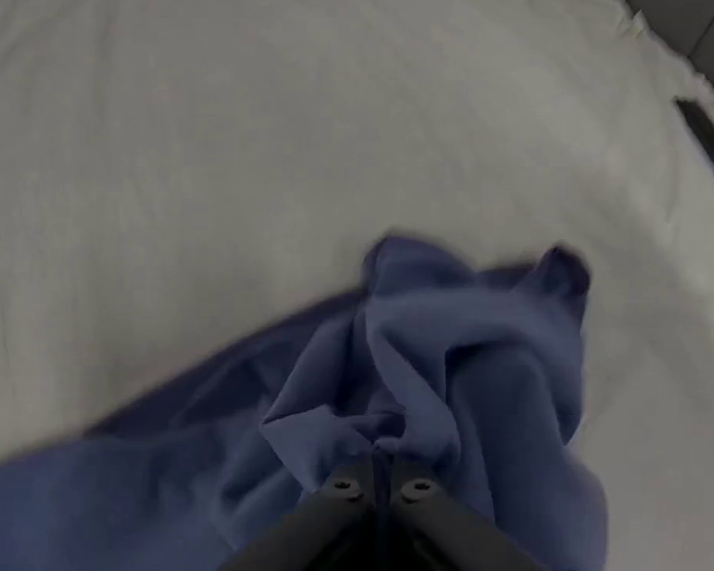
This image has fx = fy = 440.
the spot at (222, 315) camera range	22 cm.
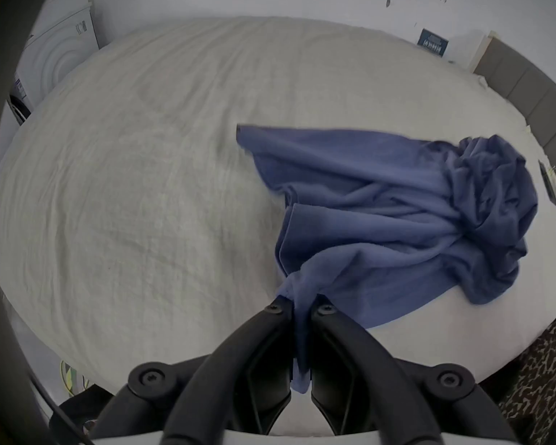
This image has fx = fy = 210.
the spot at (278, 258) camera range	15 cm.
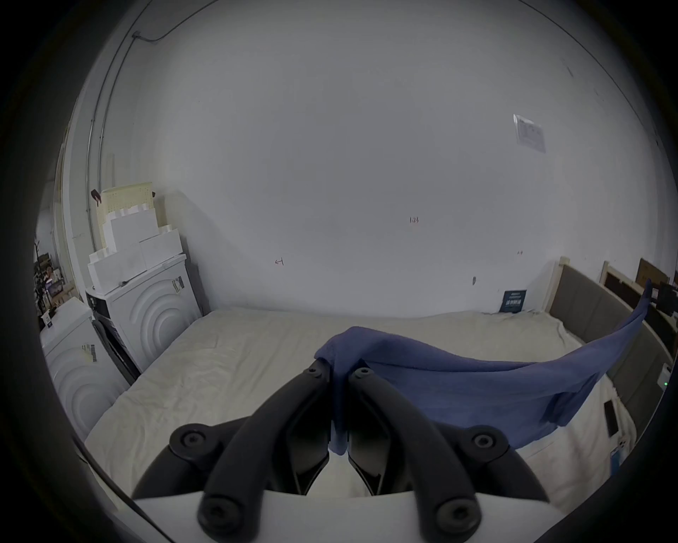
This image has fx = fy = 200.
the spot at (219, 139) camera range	78 cm.
